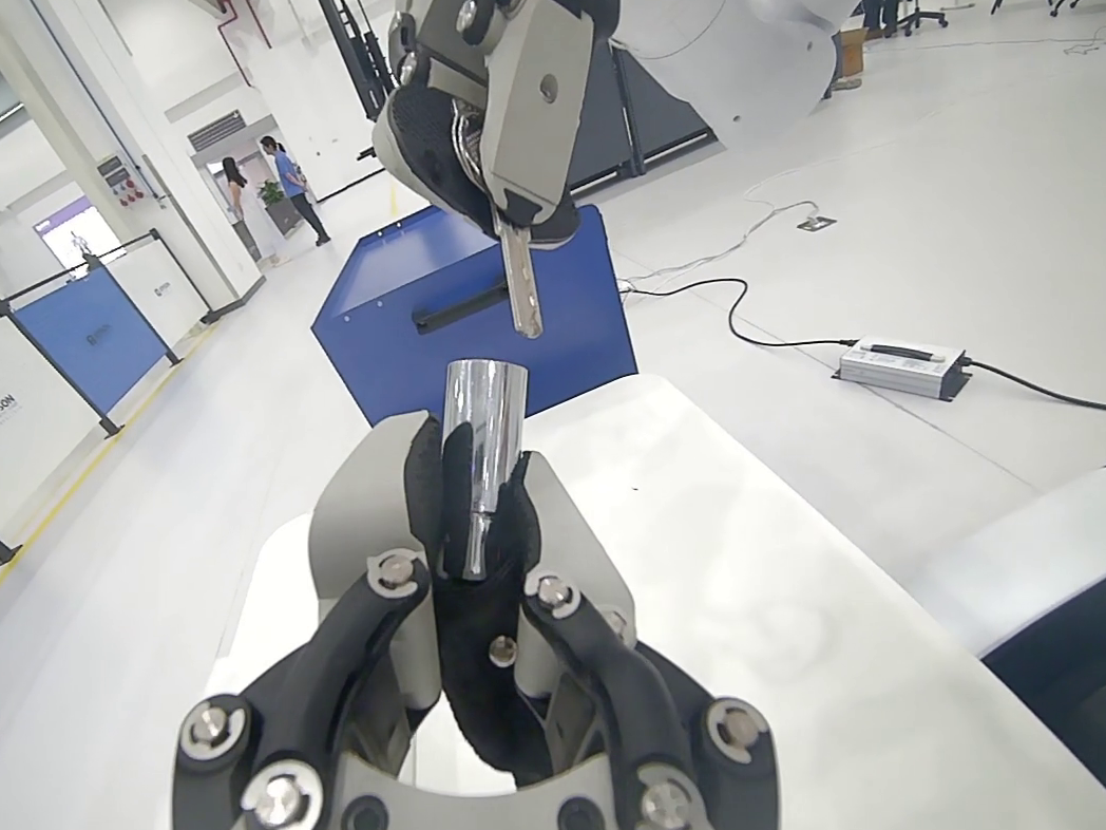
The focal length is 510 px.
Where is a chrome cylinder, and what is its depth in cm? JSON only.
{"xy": [483, 393], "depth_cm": 12.4}
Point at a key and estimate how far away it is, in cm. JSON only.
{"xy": [516, 253], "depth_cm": 12.6}
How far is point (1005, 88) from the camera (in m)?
2.57
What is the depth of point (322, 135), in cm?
632.5
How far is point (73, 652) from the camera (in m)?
1.77
